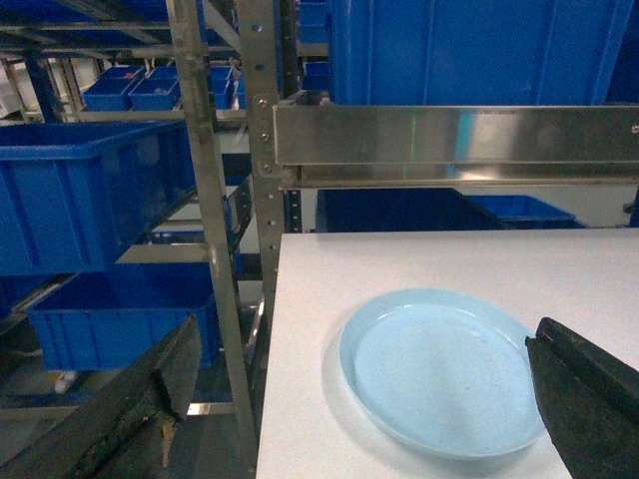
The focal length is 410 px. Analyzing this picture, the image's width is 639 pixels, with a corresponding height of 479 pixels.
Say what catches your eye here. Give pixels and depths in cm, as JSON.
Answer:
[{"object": "pale blue plate", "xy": [439, 368], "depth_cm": 35.4}]

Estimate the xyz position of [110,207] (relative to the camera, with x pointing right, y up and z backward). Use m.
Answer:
(-0.303, 0.058, -0.561)

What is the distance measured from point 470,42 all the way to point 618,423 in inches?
18.91

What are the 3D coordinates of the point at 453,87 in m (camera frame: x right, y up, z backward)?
(0.151, 0.192, -0.477)

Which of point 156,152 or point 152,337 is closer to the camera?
point 156,152

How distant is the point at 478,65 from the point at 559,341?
462 millimetres

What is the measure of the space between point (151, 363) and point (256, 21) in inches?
22.40

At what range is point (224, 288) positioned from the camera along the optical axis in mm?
742

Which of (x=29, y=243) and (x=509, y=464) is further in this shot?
(x=29, y=243)

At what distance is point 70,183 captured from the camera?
0.51 meters

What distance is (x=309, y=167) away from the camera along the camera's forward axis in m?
0.53

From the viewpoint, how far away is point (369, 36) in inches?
17.65

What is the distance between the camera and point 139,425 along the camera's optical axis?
74 mm

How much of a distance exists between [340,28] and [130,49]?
817 mm

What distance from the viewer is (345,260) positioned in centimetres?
51.9

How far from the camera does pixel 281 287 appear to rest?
18.33 inches

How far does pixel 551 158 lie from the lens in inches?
19.80

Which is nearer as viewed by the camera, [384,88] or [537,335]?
[537,335]
